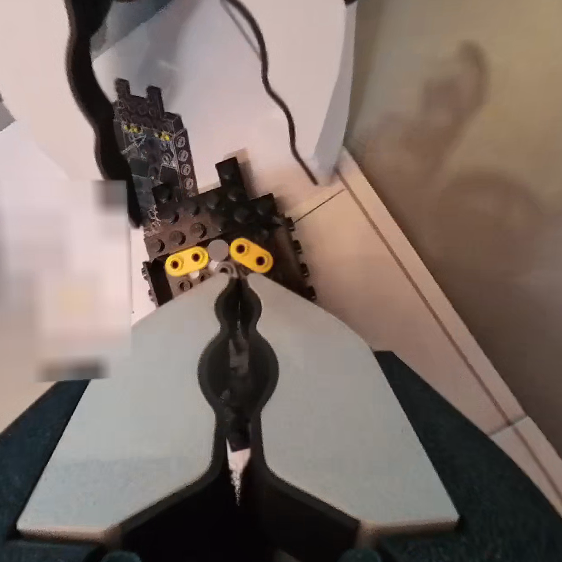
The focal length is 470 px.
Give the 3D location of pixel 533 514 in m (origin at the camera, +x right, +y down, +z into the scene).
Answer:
(0.035, 0.033, 0.067)

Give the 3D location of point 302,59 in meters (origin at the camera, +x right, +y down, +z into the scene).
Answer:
(0.005, -0.056, 0.124)

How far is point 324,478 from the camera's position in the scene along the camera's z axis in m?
0.07

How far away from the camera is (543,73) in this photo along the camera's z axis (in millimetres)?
168

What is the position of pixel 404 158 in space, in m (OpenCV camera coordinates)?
(0.041, -0.042, 0.170)

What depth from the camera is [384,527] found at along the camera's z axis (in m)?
0.06

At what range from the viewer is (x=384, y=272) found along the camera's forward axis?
0.546 ft

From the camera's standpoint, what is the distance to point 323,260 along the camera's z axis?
0.17 metres

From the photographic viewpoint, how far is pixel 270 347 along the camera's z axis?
0.10m

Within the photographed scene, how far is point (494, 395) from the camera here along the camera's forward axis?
0.526ft

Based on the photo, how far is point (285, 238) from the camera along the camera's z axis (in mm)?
162

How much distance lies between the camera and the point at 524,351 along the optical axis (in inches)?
6.43
